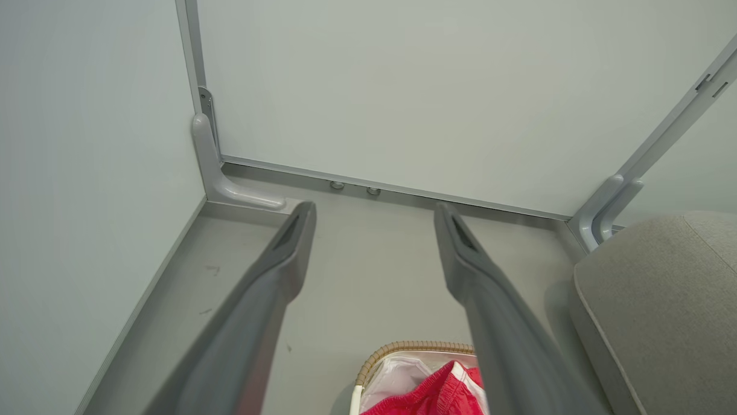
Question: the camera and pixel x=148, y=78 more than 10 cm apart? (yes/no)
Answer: yes

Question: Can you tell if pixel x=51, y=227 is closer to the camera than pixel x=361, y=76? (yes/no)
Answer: yes

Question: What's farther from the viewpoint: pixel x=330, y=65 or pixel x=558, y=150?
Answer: pixel x=558, y=150

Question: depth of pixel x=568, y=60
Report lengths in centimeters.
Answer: 51.9 cm

